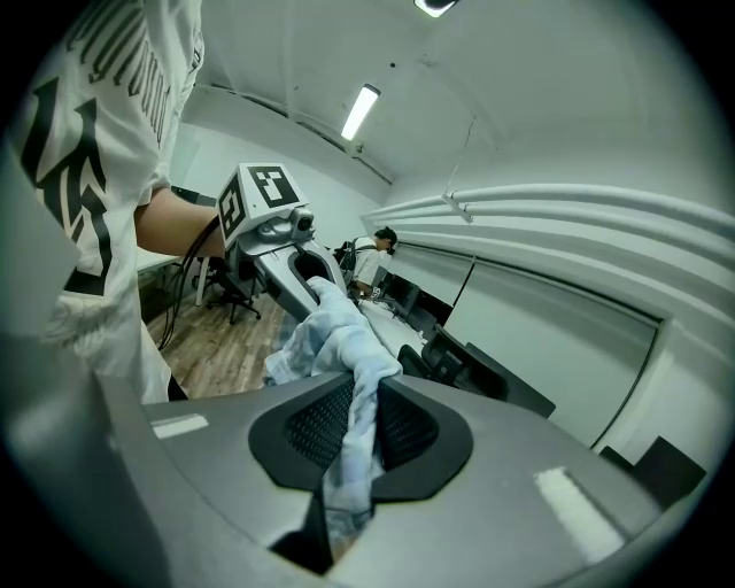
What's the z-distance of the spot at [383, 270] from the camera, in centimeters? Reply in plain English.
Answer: Along the camera's viewing axis, the spot at [383, 270] is 256.5 centimeters out.
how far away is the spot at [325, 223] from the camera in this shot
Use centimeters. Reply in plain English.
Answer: Relative to the camera, the spot at [325, 223] sits at a depth of 322.6 centimeters.
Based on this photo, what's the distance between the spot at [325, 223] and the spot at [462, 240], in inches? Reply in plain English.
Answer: The straight-line distance between the spot at [325, 223] and the spot at [462, 240] is 100.2 inches.
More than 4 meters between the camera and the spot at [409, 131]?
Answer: No.
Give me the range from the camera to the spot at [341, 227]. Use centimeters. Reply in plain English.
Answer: The camera is separated from the spot at [341, 227] by 334.6 centimeters.
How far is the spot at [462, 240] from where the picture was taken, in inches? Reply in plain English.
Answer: In this image, the depth of the spot at [462, 240] is roughly 64.0 inches.
